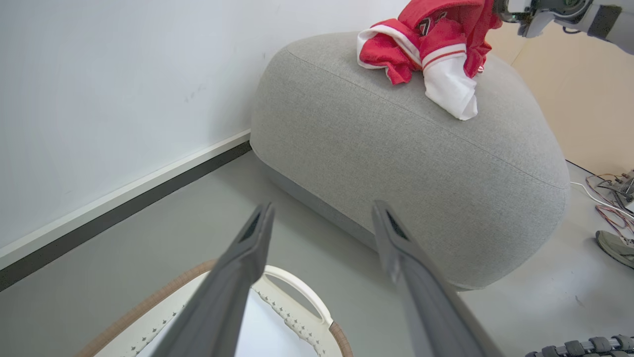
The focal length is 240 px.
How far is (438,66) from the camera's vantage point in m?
0.336

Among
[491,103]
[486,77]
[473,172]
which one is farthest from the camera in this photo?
[486,77]

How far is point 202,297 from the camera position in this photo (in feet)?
0.206

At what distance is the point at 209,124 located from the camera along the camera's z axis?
0.536m

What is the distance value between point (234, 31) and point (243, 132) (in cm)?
24.3

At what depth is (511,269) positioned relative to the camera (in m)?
0.379

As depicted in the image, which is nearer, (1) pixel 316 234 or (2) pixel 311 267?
(2) pixel 311 267

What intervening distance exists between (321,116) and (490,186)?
0.894ft

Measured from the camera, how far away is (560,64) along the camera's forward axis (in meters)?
1.127

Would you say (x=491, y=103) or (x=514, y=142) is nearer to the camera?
(x=514, y=142)

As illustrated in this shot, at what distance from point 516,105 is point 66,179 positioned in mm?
737

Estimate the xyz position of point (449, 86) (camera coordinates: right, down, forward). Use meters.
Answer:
(0.181, -0.142, 0.324)

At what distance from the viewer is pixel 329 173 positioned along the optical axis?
44.1 cm

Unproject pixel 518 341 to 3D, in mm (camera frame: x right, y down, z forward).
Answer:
(432, 324, 494)

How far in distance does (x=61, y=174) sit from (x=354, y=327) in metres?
0.531

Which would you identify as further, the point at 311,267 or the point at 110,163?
the point at 311,267

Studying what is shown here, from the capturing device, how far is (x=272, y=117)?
45.7 centimetres

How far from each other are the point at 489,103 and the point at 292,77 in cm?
32.8

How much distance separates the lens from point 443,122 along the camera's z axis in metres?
0.349

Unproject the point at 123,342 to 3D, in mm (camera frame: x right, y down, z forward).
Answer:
(-201, 157, 237)

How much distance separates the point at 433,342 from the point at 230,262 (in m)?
0.059

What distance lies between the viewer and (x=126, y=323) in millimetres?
233

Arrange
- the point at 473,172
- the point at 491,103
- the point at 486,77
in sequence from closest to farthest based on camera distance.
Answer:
the point at 473,172 → the point at 491,103 → the point at 486,77
